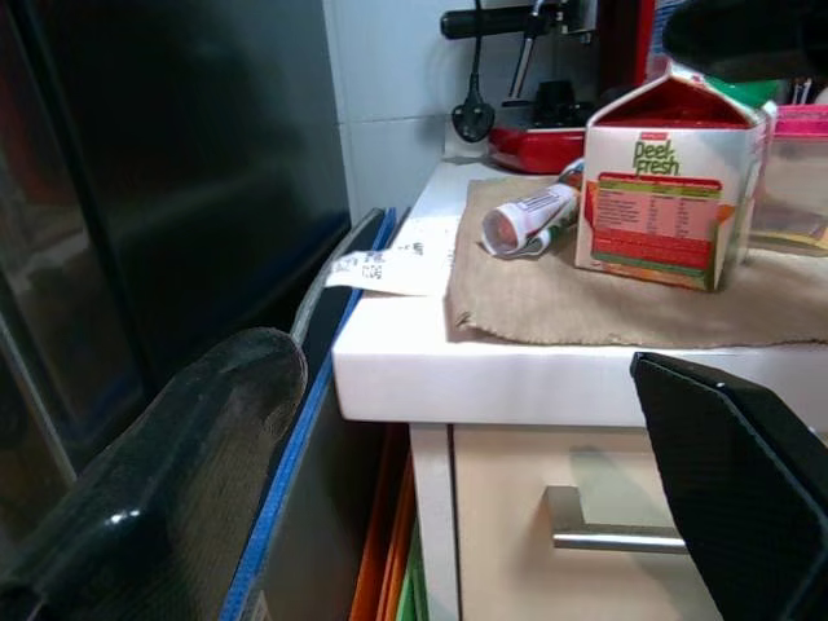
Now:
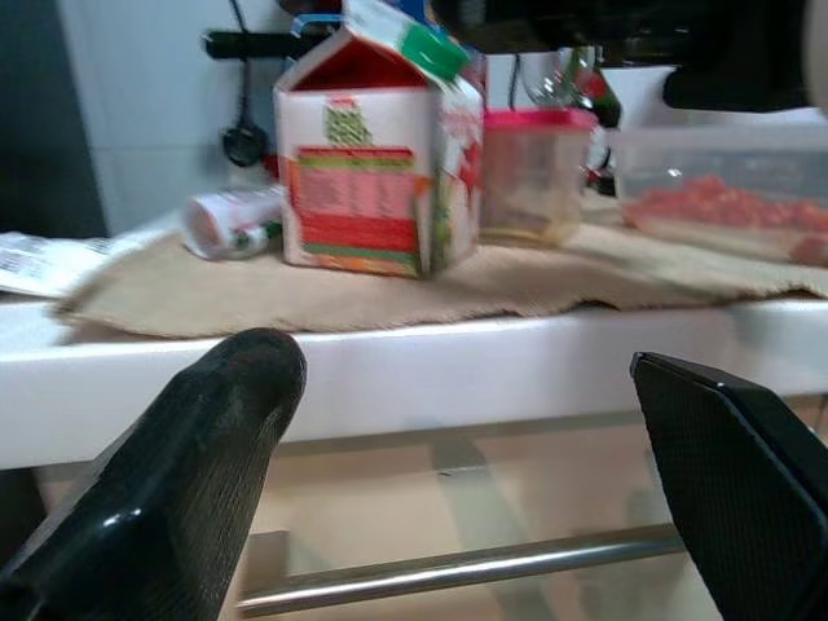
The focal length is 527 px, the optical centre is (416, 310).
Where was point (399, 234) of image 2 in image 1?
[693, 253]
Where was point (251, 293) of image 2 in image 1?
[562, 299]
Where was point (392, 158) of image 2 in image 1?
[698, 187]
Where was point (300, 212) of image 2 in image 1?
[594, 226]
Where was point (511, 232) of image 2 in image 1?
[782, 235]
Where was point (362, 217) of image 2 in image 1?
[658, 236]
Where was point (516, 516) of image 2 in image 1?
hidden
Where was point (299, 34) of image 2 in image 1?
[537, 11]
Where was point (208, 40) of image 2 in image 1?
[443, 20]
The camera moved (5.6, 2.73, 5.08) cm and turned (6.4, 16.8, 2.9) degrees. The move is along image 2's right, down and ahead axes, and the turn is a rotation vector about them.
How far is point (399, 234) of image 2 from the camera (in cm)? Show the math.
Same point in image 1: (693, 253)
Lens distortion: small
With the camera's turn undone = (693, 253) rotated by (-6.4, -16.8, -2.9) degrees = (515, 306)
Shift in x = 515 - 399 = 116 px
Pixels from centre = 515 - 416 = 99 px
Depth = (focal length * move right - pixels from centre * move ahead) / shift = (527 * 5.6 - 99 * 5.08) / 116 = (2951.2 - 502.92) / 116 = 2448.28 / 116 = 21.1 cm
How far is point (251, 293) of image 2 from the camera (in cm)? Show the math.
Same point in image 1: (562, 299)
Lens distortion: small
With the camera's turn undone = (562, 299) rotated by (-6.4, -16.8, -2.9) degrees = (405, 354)
Shift in x = 405 - 251 = 154 px
Pixels from centre = 405 - 416 = -11 px
Depth = (focal length * move right - pixels from centre * move ahead) / shift = (527 * 5.6 - (-11) * 5.08) / 154 = (2951.2 - (-55.88)) / 154 = 3007.08 / 154 = 19.5 cm
